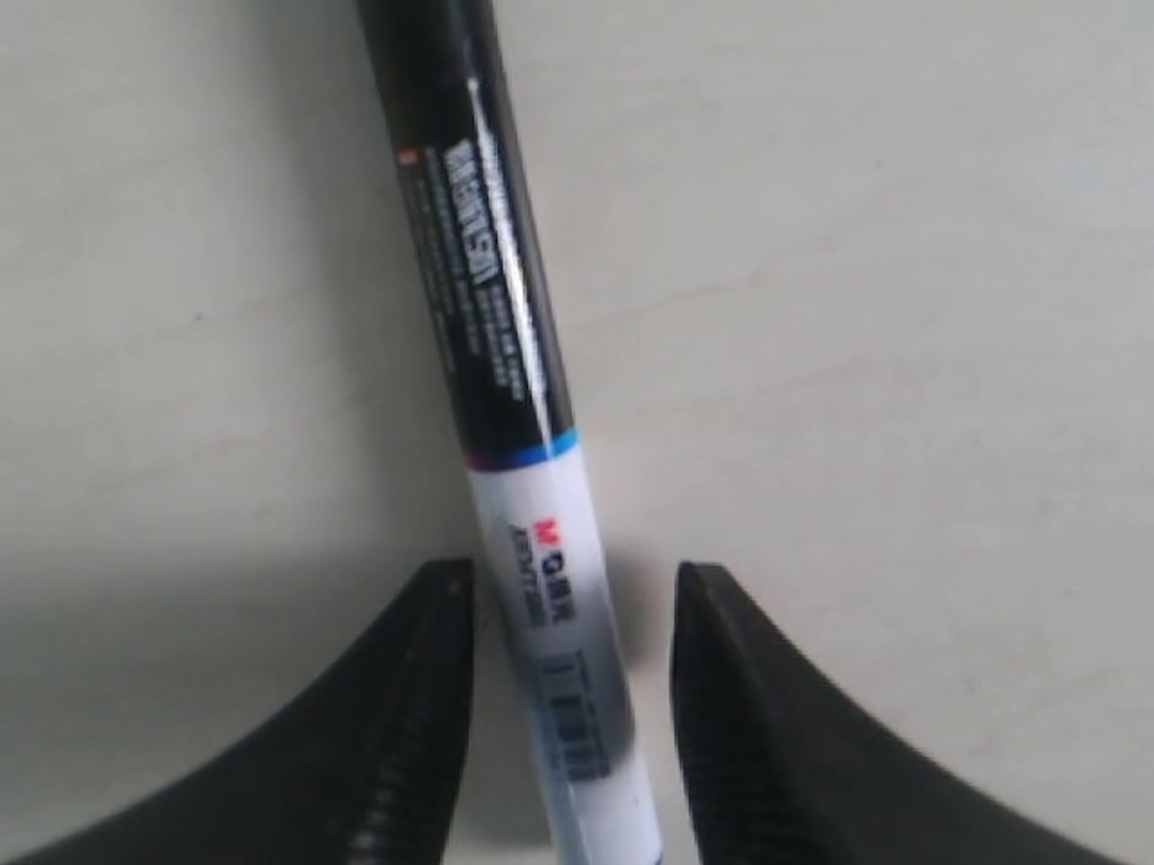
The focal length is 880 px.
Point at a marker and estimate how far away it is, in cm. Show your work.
Position in the image: (512, 413)
Edge pixels: (461, 443), (573, 417)
Apparent span = √((573 - 461)² + (443 - 417)²) = 115 px
Real span ≈ 1.4 cm
Distance from the camera = focal length × real span / apparent span = 880 × 1.4 / 115 = 10.7 cm
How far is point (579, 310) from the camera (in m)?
0.115
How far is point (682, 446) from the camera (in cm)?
12.1
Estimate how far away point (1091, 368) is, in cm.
12.0
